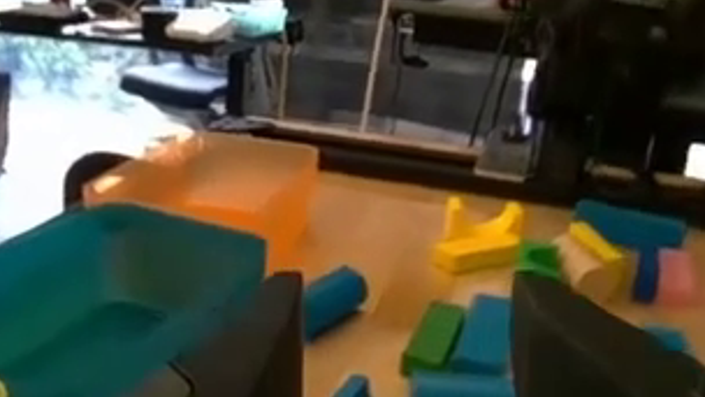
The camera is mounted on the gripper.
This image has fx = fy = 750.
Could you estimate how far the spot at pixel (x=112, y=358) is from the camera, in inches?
About 16.9 in

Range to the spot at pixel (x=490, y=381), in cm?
About 40.1 cm

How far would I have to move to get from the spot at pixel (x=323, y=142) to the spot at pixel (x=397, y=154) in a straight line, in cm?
About 8.7 cm

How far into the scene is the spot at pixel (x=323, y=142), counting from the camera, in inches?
About 33.4 in

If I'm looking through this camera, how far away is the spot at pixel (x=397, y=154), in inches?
About 32.4 in

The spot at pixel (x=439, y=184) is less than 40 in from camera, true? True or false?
True

